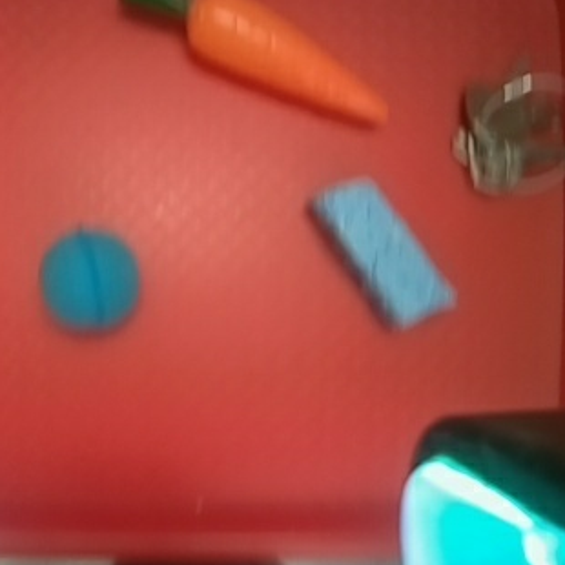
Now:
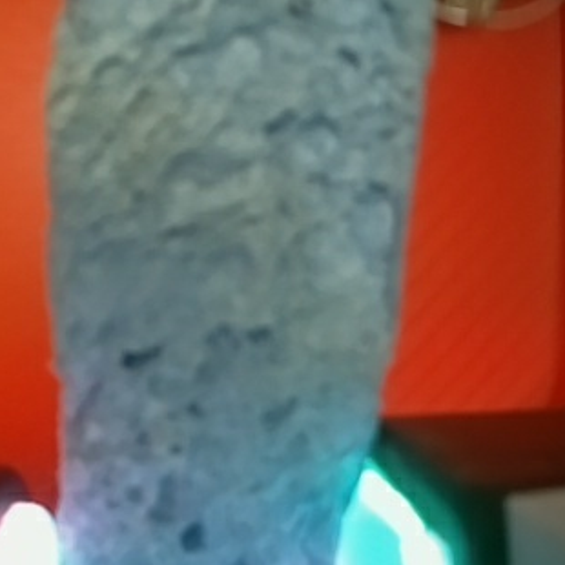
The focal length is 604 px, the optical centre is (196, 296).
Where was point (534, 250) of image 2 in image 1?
[545, 345]
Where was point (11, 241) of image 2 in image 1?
[194, 328]
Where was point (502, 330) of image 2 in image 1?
[522, 400]
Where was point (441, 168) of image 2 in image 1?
[480, 287]
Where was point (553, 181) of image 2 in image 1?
[558, 297]
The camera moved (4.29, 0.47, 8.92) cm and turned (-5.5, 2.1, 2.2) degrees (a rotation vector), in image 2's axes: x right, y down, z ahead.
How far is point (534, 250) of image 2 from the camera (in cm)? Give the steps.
Match in image 1: (545, 345)
Lens distortion: too large to triangulate
Depth ~ 19.4 cm
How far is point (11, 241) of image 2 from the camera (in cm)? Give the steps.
Match in image 1: (194, 328)
Lens distortion: small
Without the rotation = (194, 328) rotated by (5.5, -2.1, -2.2) degrees = (172, 270)
Shift in x = 172 - 11 = 161 px
Pixels from centre = 172 - 196 = -24 px
Depth = (focal length * move right - pixels from centre * move ahead) / shift = (604 * 4.29 - (-24) * 8.92) / 161 = (2591.16 - (-214.08)) / 161 = 2805.24 / 161 = 17.4 cm
